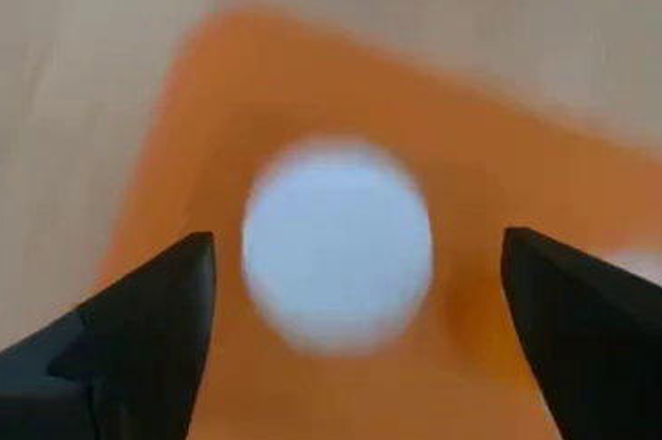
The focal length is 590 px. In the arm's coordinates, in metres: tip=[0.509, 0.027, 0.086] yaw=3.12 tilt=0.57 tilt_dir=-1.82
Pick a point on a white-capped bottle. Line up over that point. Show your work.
White-capped bottle: at (336, 241)
Going straight down, the gripper lands at: (353, 265)
Gap right in the image ≈ -0.003 m
Gap up in the image ≈ 0.006 m
Image right, in the arm's axes = (cos(yaw), sin(yaw)) = (cos(3.12), sin(3.12)) = (-1.000, 0.022)
Image up, in the arm's axes = (-sin(yaw), cos(yaw)) = (-0.022, -1.000)
Move = gap right × image right + gap up × image up = -0.003 × (-1.000, 0.022) + 0.006 × (-0.022, -1.000) = (0.003, -0.006) m
Goal = tip + move = (0.509, 0.027) + (0.003, -0.006) = (0.512, 0.021) m
Length of the move = √(0.003² + (-0.006)²) = 0.007 m
Lined up to begin with (within 0.02 m)? 0.007 < 0.02, so yes
